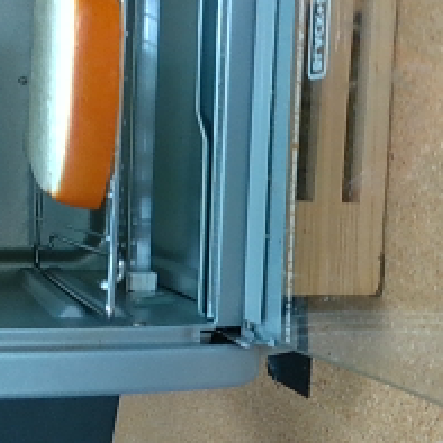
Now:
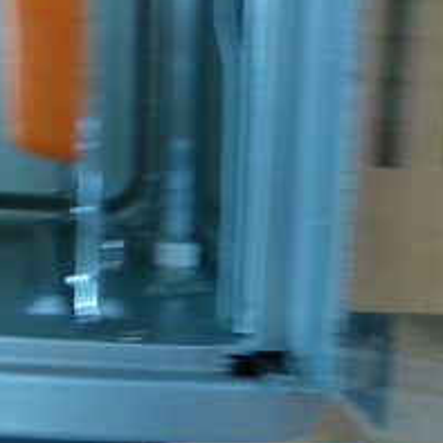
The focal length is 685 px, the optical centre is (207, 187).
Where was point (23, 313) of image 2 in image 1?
[57, 317]
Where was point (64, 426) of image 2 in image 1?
[99, 384]
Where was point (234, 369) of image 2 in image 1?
[206, 340]
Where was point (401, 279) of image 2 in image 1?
[312, 273]
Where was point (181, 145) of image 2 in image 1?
[143, 197]
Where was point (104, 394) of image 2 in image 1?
[125, 360]
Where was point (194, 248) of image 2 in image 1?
[157, 275]
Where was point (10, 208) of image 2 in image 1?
out of view
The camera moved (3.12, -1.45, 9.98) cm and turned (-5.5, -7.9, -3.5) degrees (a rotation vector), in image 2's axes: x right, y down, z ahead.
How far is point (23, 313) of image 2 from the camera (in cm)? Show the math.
In image 1: (57, 317)
Lens distortion: small
With the camera's turn undone = (57, 317) rotated by (5.5, 7.9, 3.5) degrees = (150, 242)
Disparity in x = 150 - 23 = 127 px
Pixels from centre = 150 - 207 = -57 px
Depth = (focal length * move right - pixels from centre * move ahead) / disparity = (685 * 3.12 - (-57) * 9.98) / 127 = (2137.2 - (-568.86)) / 127 = 2706.06 / 127 = 21.3 cm
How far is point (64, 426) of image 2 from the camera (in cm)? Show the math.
In image 1: (99, 384)
Lens distortion: small
With the camera's turn undone = (99, 384) rotated by (5.5, 7.9, 3.5) degrees = (186, 309)
Disparity in x = 186 - 64 = 122 px
Pixels from centre = 186 - 207 = -21 px
Depth = (focal length * move right - pixels from centre * move ahead) / disparity = (685 * 3.12 - (-21) * 9.98) / 122 = (2137.2 - (-209.58)) / 122 = 2346.78 / 122 = 19.2 cm
